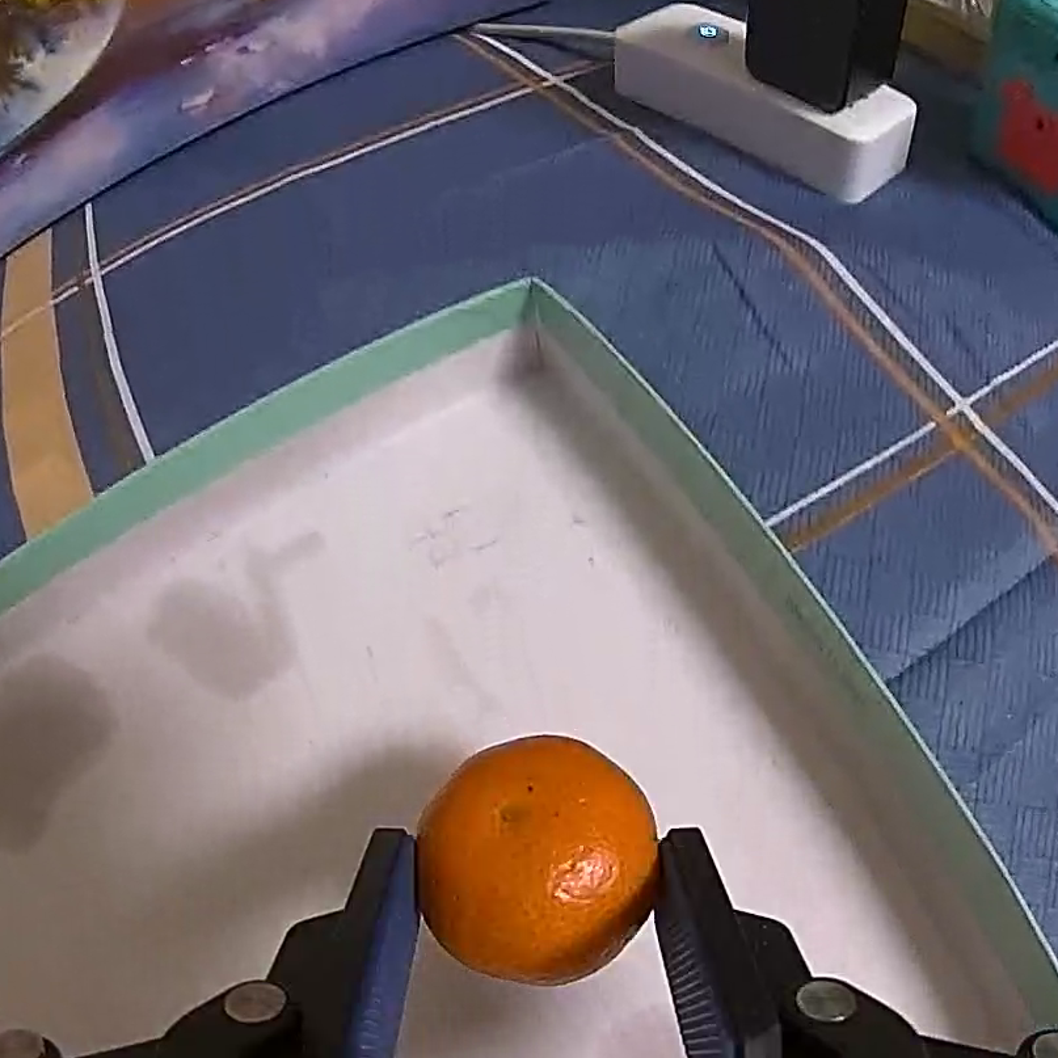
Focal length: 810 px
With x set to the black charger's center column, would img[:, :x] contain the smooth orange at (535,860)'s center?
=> yes
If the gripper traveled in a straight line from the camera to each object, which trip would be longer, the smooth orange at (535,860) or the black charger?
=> the black charger
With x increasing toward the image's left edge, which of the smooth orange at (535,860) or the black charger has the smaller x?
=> the black charger
